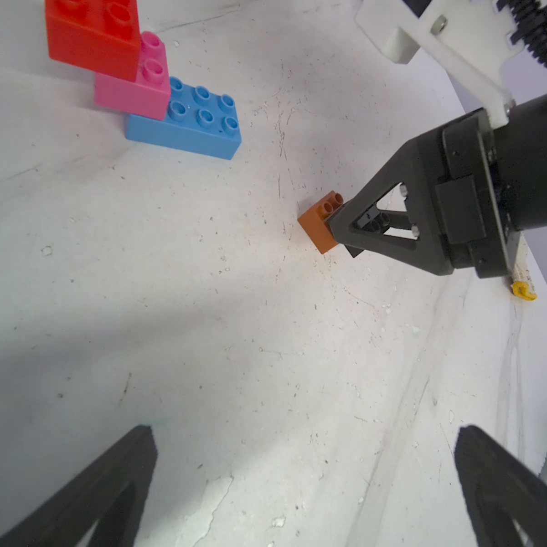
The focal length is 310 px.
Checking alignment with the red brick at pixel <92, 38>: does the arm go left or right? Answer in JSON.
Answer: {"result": "left"}
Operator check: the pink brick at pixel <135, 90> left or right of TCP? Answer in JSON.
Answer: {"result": "left"}
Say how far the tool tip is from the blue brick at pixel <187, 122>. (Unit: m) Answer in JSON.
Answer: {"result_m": 0.170}
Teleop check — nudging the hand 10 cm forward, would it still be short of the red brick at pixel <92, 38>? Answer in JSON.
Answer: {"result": false}
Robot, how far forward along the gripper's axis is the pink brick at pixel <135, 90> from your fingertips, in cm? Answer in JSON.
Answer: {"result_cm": 10.6}
